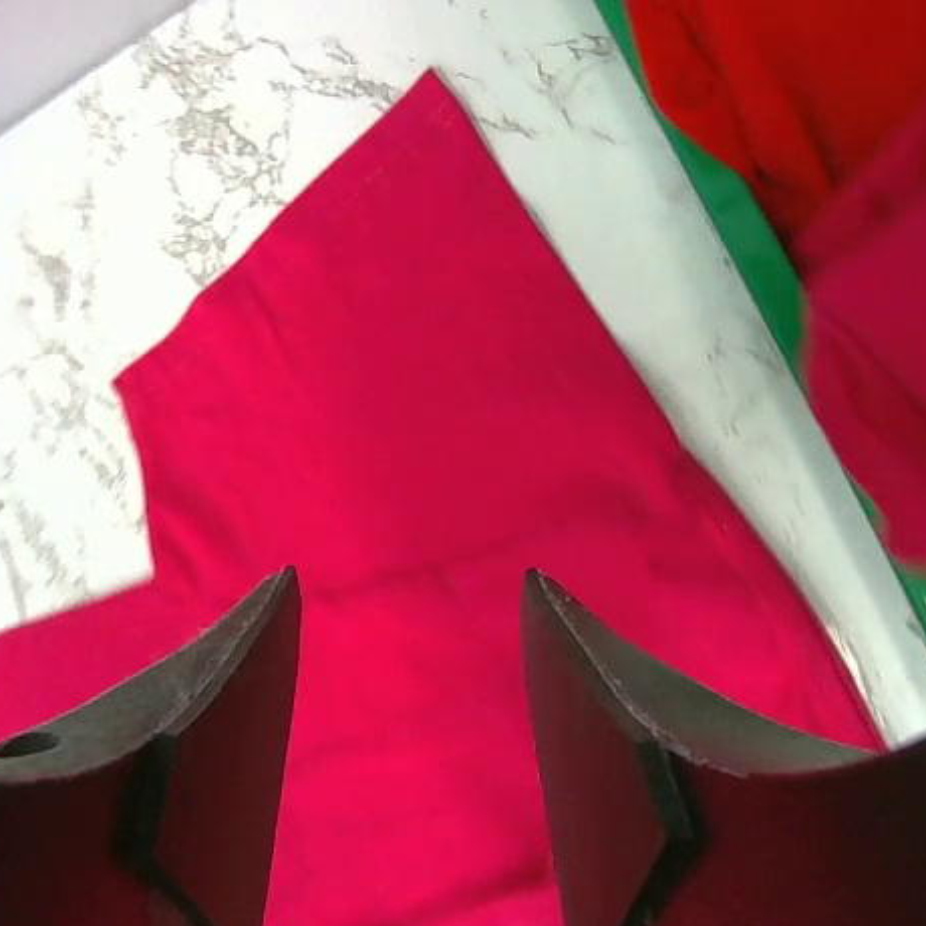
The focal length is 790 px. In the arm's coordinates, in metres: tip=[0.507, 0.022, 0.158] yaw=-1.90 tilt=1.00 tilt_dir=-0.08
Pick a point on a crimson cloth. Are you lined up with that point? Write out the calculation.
Crimson cloth: pixel (397, 411)
Spot straight below the gripper: (552, 574)
Error right in the picture ≈ -0.055 m
Error up in the picture ≈ 0.060 m
Picture right, in the arm's axes = (cos(yaw), sin(yaw)) = (cos(-1.90), sin(-1.90)) = (-0.323, -0.946)
Picture up, in the arm's axes = (-sin(yaw), cos(yaw)) = (0.946, -0.323)
Move = error right × picture right + error up × picture up = -0.055 × (-0.323, -0.946) + 0.060 × (0.946, -0.323) = (0.075, 0.033) m
Goal = tip + move = (0.507, 0.022) + (0.075, 0.033) = (0.582, 0.055) m
Distance to move = √(0.075² + 0.033²) = 0.082 m
Lined up (within 0.02 m)? 0.082 ≥ 0.02, so no
